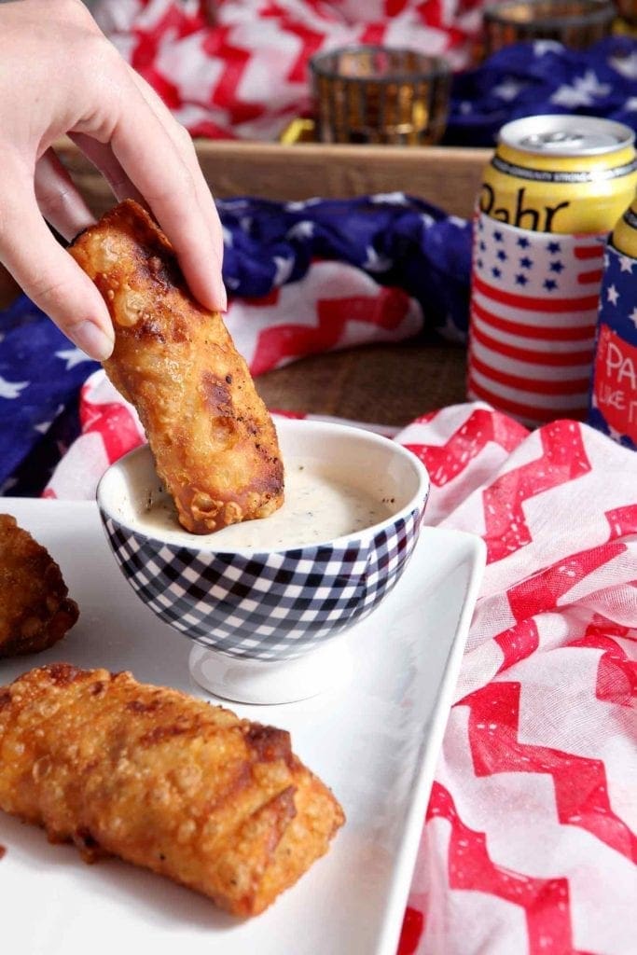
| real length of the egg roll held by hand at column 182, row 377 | 10.8 cm |
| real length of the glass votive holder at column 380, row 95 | 8.0 cm |
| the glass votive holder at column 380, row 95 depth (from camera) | 109.2 cm |
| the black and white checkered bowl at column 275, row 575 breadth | 9.5 cm |
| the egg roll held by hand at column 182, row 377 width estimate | 3.8 cm |
